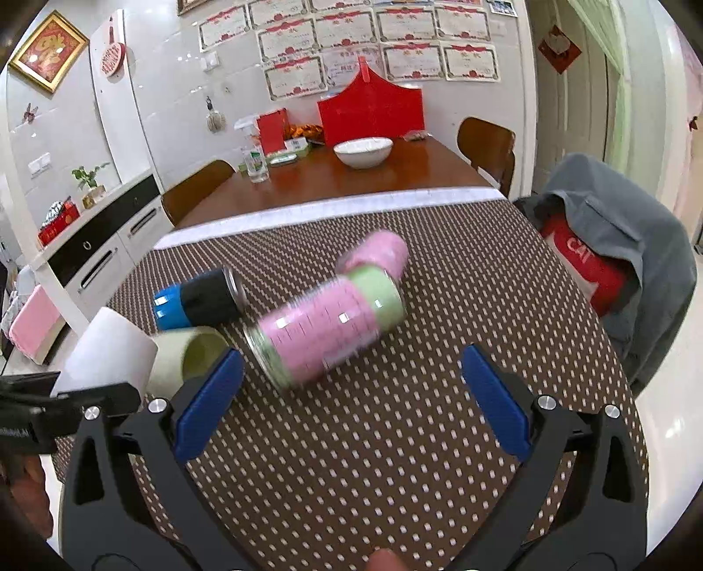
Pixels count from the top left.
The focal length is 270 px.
Input: How far is the pink cup located at 377,251 located from the wooden table located at 333,176? Roughly is fine.
Output: It's about 47 cm.
Input: Give the depth of the wooden table located at 333,176 relative to the camera. Roughly is fine.
Output: 68 cm or so.
Input: What depth does the camera see the pink cup located at 377,251 at? Roughly is fine.
Output: Somewhere near 28 cm.
Input: Seen from the camera, which is farther off, the spray bottle located at 254,159 or the brown dotted tablecloth located at 440,333?
Output: The spray bottle, it's more distant.
Input: Give the depth of the red box located at 371,111 relative to the camera. Roughly is fine.
Output: Looks like 93 cm.
Input: Is it point 440,282 or point 342,502 that's closer to the camera?
Output: Point 342,502 is nearer the lens.
